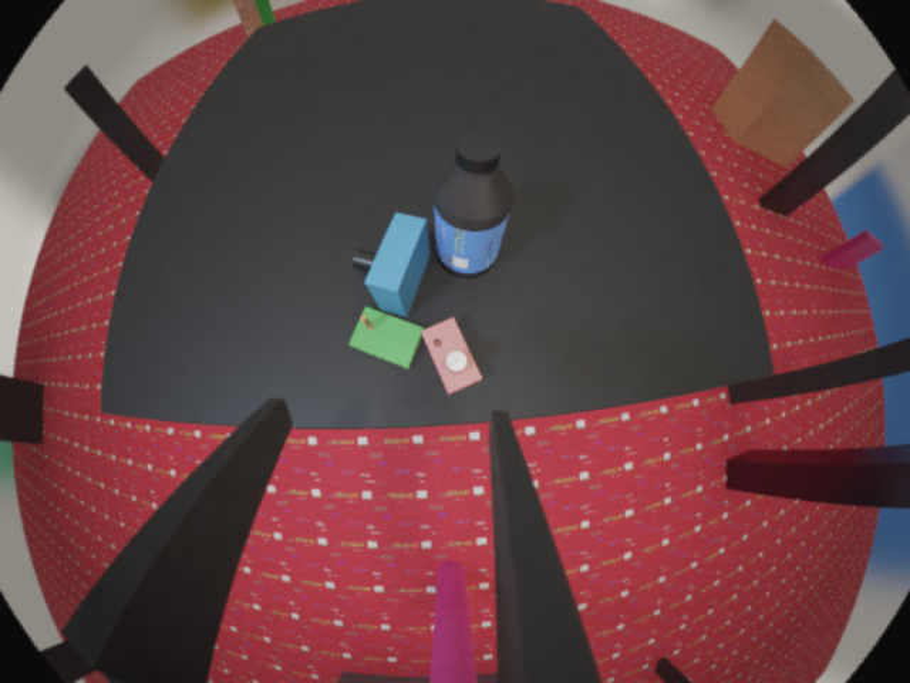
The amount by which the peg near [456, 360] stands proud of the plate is 2.5 centimeters.
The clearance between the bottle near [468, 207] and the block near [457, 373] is 4.9 centimeters.
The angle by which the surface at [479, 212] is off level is 59 degrees.
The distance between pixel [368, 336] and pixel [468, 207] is 15.3 centimeters.
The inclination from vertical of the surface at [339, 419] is 90 degrees.
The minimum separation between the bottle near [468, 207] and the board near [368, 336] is 6.5 centimeters.
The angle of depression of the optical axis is 77 degrees.
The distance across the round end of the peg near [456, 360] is 1.6 centimeters.
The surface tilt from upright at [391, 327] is 90 degrees.
